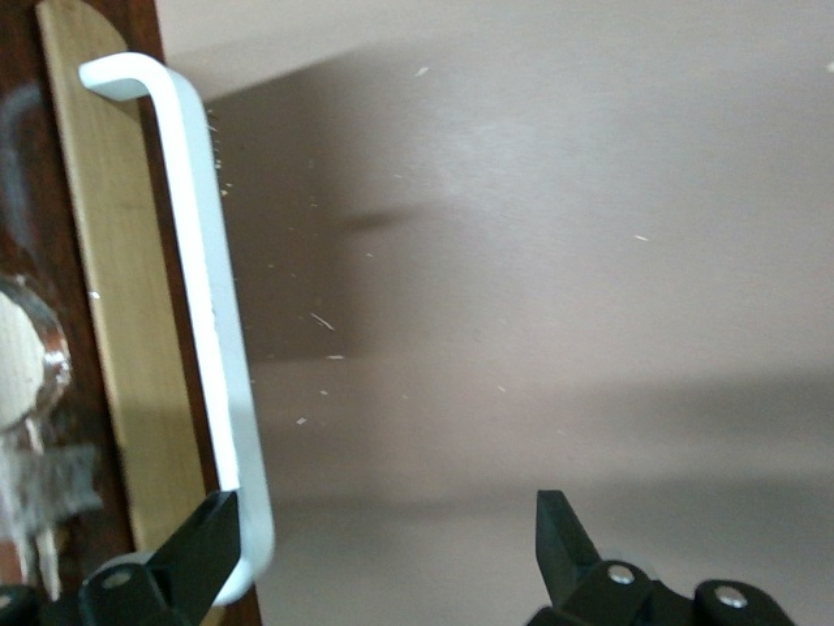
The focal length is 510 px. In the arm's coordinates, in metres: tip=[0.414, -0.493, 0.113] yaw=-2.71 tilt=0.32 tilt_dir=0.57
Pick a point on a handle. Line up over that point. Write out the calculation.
Handle: at (120, 77)
Spot straight below the gripper: (471, 403)
Gap right in the picture ≈ -0.084 m
Gap up in the picture ≈ 0.141 m
Picture right, in the arm's axes = (cos(yaw), sin(yaw)) = (cos(-2.71), sin(-2.71)) = (-0.908, -0.418)
Picture up, in the arm's axes = (-sin(yaw), cos(yaw)) = (0.418, -0.908)
Move = gap right × picture right + gap up × picture up = -0.084 × (-0.908, -0.418) + 0.141 × (0.418, -0.908) = (0.135, -0.093) m
New position = tip + move = (0.414, -0.493) + (0.135, -0.093) = (0.549, -0.586) m
Distance to move = √(0.135² + (-0.093)²) = 0.164 m
Lined up before the move (within 0.02 m)? 0.164 ≥ 0.02, so no
